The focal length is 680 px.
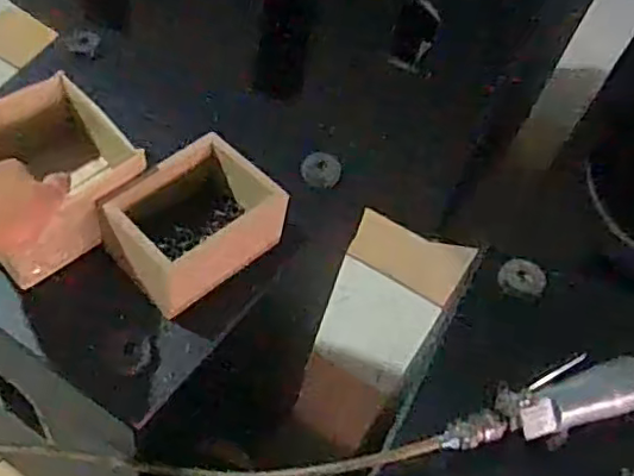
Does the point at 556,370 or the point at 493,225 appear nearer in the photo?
the point at 556,370

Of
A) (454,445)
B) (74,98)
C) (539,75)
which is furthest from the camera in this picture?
(539,75)

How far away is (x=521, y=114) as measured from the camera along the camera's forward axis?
1.37m

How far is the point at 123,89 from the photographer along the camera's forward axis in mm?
1472

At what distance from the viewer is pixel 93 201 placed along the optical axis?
571mm

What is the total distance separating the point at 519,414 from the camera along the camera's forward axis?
1.863 ft

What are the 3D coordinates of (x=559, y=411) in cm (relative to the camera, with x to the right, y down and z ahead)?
(18.0, 13.3, 57.1)

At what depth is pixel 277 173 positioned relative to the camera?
1385mm

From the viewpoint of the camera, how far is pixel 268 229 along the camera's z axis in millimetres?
630

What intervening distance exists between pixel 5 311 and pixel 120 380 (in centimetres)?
11.8

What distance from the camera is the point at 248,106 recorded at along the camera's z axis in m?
1.37

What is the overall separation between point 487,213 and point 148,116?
73.8 cm

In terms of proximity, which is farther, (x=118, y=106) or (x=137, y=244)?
(x=118, y=106)

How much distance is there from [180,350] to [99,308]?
9.2 centimetres

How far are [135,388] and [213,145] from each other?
0.773 feet

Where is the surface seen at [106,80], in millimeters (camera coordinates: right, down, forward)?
(-469, -350, 1439)

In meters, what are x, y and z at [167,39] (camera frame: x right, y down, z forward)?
(-0.323, -0.422, 1.403)

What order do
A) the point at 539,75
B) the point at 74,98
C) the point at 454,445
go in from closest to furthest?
1. the point at 454,445
2. the point at 74,98
3. the point at 539,75

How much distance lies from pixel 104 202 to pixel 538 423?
1.293 feet

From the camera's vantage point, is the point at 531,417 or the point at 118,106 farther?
the point at 118,106

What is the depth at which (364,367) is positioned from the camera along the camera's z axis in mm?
1134

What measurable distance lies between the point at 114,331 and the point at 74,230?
99 mm

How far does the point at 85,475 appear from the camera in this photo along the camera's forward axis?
109.6 cm
